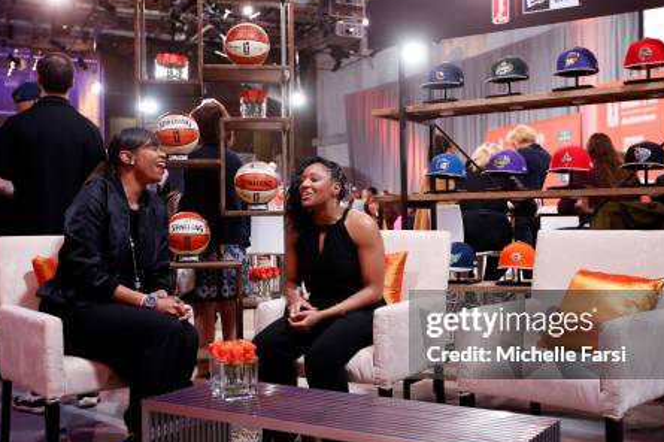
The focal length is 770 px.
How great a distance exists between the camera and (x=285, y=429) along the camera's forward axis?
195 centimetres

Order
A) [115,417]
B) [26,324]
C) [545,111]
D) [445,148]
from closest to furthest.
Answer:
[26,324] < [115,417] < [445,148] < [545,111]

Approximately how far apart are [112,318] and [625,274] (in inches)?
75.2

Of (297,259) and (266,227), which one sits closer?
(297,259)

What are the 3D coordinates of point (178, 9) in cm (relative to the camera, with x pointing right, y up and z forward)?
(-217, 298, 1087)

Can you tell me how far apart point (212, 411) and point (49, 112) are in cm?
209

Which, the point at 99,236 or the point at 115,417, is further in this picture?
the point at 115,417

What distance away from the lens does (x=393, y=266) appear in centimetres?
330

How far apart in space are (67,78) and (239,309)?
1387mm

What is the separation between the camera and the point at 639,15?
8411 millimetres

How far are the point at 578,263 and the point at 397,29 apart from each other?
72.2 inches

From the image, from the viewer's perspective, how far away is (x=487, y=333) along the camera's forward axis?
274cm

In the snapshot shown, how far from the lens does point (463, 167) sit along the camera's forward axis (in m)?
4.04

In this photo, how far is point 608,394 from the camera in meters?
2.38

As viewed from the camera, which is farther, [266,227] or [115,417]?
[266,227]

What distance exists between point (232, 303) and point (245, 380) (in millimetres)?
2094

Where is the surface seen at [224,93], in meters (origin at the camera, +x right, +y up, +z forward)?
(-1.90, 2.26, 13.60)

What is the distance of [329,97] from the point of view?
15.2 m

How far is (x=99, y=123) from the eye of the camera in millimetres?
14790

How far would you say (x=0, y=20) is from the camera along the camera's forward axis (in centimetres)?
1240

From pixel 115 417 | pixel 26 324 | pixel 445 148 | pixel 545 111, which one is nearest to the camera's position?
pixel 26 324

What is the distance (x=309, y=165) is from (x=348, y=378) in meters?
0.88

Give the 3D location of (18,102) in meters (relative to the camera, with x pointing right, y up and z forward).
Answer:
(-1.72, 0.65, 4.21)
